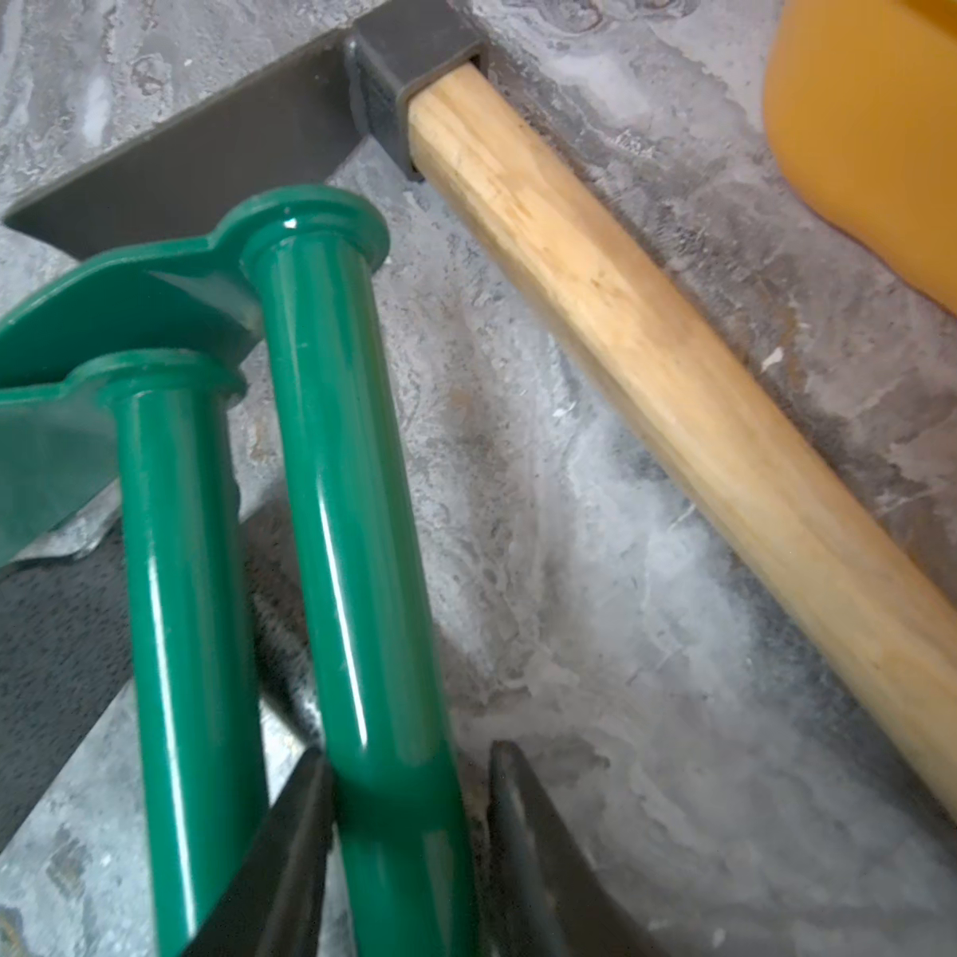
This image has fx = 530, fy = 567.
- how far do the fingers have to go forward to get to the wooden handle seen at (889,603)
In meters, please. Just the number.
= 0.018
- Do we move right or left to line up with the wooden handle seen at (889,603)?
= right
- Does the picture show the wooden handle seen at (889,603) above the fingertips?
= yes
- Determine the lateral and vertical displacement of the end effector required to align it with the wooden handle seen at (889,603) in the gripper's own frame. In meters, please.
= 0.089 to the right, 0.022 up
